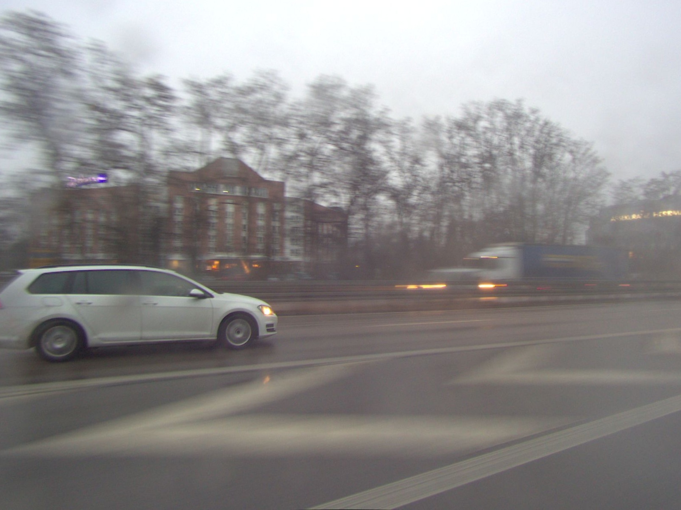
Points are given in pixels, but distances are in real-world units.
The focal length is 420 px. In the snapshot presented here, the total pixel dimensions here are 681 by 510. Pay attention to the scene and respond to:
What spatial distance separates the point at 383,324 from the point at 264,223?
24.7m

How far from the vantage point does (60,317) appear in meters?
6.31

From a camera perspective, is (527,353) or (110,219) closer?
(527,353)

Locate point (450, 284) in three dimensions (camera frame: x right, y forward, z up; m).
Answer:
(4.80, 18.08, -1.21)

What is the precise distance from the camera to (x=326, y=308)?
16530 mm

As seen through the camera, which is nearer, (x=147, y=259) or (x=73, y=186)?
(x=73, y=186)

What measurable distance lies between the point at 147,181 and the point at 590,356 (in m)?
31.9

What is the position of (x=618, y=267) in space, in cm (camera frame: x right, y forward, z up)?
(2605, 3867, -110)

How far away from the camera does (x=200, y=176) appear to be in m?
41.9

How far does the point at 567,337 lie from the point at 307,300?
8.71 m

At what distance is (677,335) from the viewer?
8.97 m

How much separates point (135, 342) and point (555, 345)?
24.8 ft

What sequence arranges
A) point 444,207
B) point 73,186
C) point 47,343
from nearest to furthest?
point 47,343, point 73,186, point 444,207

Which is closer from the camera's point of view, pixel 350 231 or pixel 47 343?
pixel 47 343

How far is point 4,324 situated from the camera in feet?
19.7

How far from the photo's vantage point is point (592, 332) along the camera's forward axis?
9546 millimetres

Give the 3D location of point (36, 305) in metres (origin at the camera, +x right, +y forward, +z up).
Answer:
(-4.43, 6.21, -0.71)

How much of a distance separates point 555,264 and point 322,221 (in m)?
20.4

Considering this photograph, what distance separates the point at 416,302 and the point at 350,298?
3.93 metres

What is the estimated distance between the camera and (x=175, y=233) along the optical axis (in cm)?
3482

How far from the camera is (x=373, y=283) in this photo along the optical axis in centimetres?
1653

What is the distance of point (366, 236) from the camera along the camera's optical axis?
115 ft

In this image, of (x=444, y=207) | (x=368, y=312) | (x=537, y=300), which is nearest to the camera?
(x=368, y=312)
